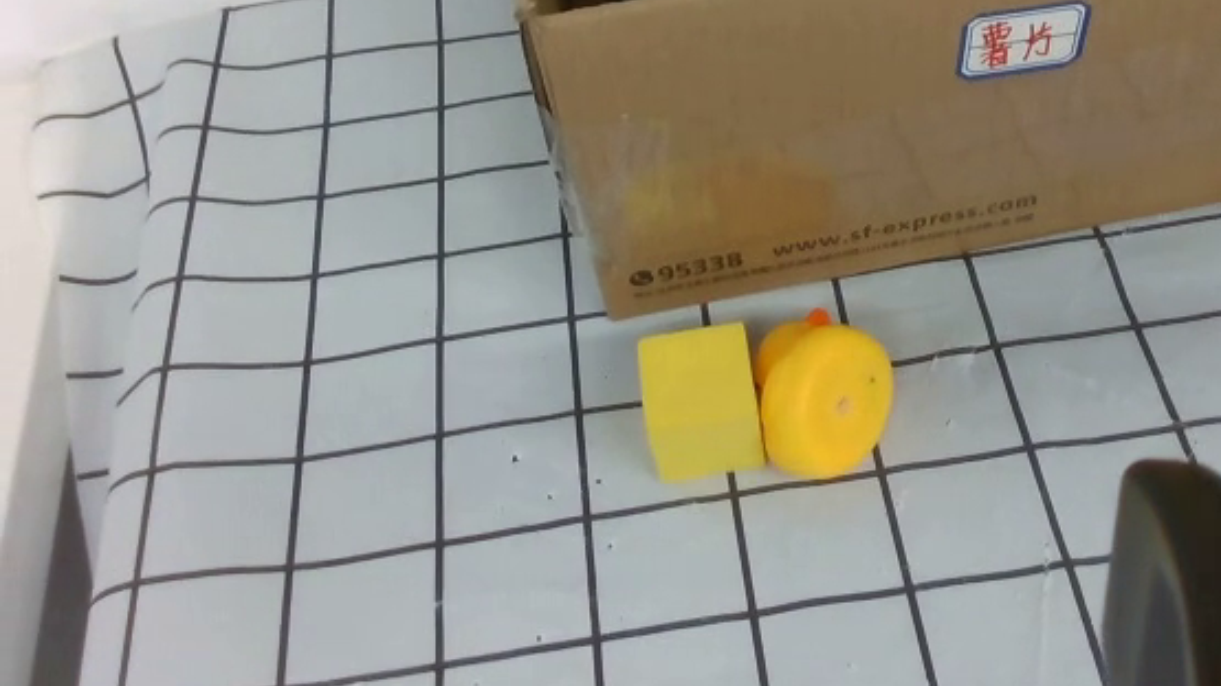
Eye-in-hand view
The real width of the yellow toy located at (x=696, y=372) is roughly 0.034 meters.
